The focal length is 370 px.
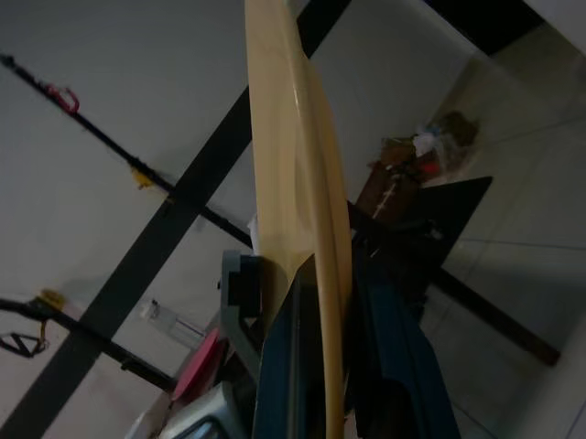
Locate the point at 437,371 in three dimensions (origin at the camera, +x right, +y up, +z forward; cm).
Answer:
(2.6, -2.8, 6.6)

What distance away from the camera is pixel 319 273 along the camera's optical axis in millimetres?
67

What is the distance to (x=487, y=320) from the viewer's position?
0.788 meters

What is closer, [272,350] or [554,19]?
[272,350]

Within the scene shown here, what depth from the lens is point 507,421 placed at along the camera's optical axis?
86.2cm

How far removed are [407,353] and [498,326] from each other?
861 mm

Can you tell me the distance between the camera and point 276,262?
0.595 ft

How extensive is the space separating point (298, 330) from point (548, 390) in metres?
1.017

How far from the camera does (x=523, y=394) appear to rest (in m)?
0.864

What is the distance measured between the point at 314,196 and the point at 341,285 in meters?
0.019

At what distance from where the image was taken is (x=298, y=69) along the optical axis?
0.074 meters

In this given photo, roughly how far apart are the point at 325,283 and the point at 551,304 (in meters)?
1.084

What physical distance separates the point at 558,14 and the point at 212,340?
1215mm

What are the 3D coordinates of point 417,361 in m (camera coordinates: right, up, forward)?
(0.022, -0.026, 0.066)

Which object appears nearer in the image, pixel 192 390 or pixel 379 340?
pixel 379 340

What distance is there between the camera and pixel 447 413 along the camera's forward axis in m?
0.062

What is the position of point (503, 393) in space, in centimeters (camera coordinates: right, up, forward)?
(51.5, -43.3, 90.2)

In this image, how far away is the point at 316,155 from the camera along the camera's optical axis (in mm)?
70

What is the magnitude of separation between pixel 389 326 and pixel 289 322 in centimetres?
1.9

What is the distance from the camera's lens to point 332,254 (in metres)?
0.067
